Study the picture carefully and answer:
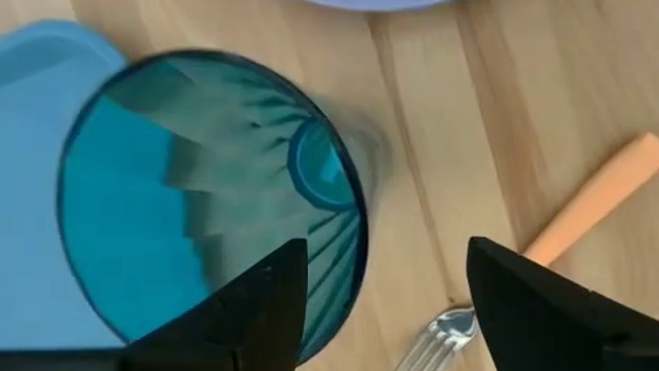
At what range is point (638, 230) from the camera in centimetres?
23.0

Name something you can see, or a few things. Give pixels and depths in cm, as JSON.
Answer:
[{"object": "fork", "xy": [546, 249], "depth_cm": 24.4}]

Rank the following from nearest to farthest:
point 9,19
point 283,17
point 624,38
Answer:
point 624,38, point 283,17, point 9,19

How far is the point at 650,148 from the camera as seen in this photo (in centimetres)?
21.6

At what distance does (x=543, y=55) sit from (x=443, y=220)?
0.359 ft

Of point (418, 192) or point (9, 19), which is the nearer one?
point (418, 192)

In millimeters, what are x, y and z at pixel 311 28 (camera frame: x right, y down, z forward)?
(-11, -95, 257)

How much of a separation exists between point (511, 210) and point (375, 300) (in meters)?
0.104

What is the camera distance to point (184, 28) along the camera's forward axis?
0.277m

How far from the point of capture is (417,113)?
0.250 metres

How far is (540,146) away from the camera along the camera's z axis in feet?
0.772

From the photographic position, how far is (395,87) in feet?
0.821

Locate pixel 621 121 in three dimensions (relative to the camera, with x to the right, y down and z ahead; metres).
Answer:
(0.160, -0.035, 0.222)

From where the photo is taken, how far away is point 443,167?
25.1cm

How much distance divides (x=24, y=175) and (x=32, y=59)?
0.292 feet

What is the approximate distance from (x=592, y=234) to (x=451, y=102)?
112 millimetres

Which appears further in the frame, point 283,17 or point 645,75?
point 283,17

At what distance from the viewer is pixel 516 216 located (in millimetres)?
246
